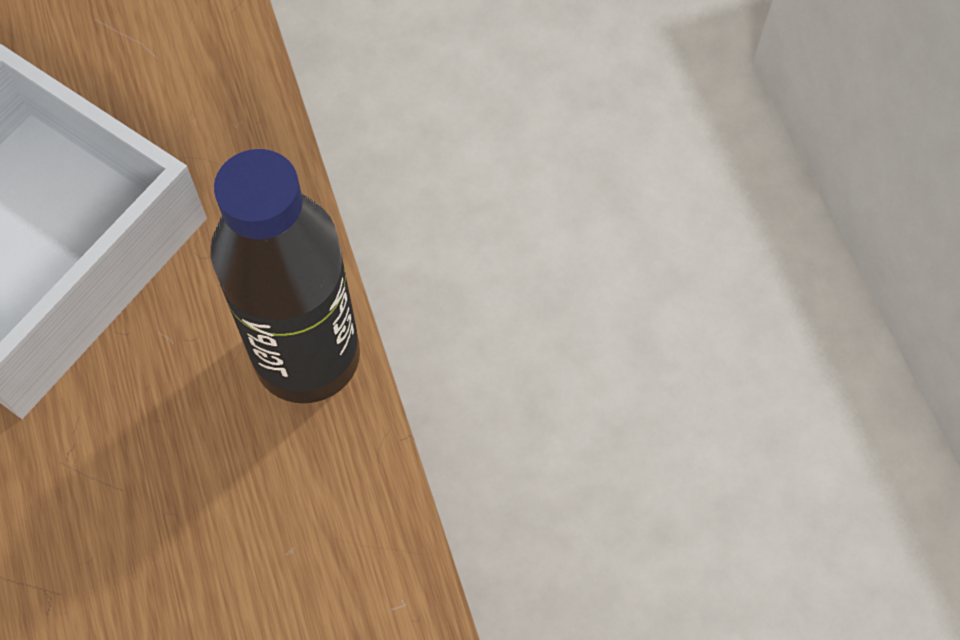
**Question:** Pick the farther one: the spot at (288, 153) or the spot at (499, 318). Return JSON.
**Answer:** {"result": "spot at (499, 318)"}

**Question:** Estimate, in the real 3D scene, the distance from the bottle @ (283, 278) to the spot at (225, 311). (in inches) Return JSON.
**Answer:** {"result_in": 5.1}

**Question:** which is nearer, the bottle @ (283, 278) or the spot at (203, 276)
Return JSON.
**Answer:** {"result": "bottle @ (283, 278)"}

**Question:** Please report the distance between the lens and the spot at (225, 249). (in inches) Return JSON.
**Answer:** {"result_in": 18.7}

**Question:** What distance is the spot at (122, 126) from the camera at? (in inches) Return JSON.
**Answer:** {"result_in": 23.0}

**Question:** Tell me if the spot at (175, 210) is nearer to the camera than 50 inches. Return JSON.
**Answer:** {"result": true}

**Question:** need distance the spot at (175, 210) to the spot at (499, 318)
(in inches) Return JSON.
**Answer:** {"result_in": 39.0}

